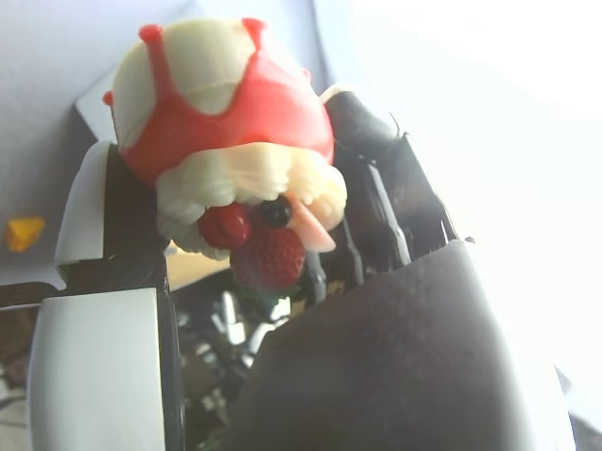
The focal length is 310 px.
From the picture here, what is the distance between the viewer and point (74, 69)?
24.5 centimetres

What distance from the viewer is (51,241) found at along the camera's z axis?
39.6 cm

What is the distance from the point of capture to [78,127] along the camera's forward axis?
0.290 metres

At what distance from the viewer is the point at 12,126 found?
24.9 cm

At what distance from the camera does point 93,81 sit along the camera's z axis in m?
0.264

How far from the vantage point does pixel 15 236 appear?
0.329 meters

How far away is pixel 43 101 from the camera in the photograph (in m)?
0.250

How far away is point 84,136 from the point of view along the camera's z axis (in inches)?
11.92

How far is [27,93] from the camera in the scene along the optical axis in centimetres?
23.6
